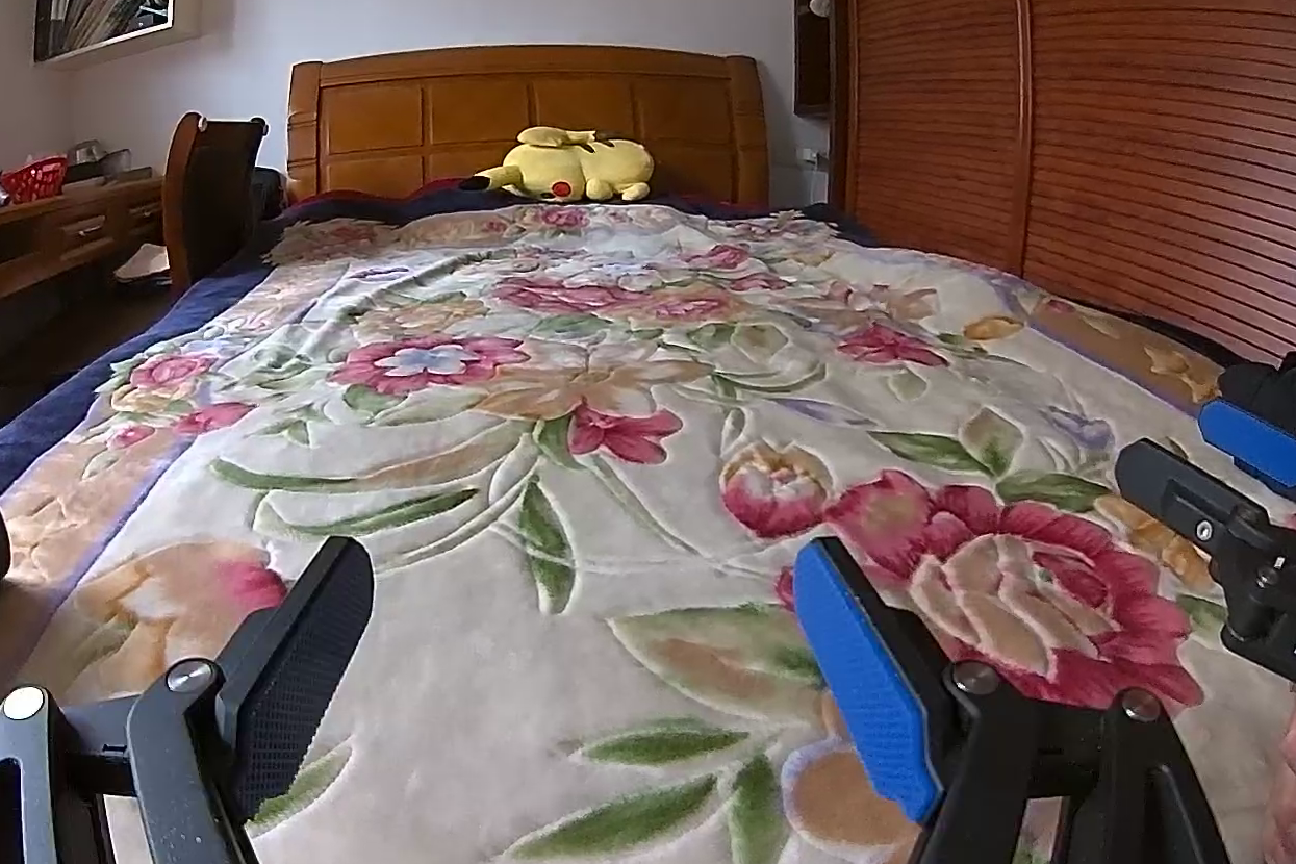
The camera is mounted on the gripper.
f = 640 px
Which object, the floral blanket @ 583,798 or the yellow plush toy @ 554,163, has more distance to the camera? the yellow plush toy
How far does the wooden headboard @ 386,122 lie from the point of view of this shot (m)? 1.614 meters
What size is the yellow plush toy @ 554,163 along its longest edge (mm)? 369 millimeters
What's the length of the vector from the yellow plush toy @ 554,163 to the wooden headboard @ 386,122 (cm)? 51.2 centimeters
